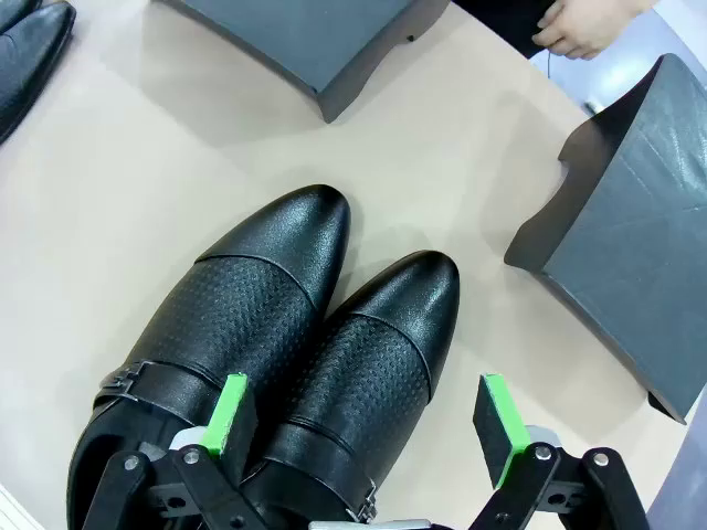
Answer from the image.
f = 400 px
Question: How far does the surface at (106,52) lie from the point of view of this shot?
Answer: About 10.2 in

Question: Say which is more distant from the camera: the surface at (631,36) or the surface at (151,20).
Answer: The surface at (631,36)

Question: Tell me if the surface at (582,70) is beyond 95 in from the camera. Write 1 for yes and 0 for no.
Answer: 0

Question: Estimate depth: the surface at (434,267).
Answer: About 9.4 in

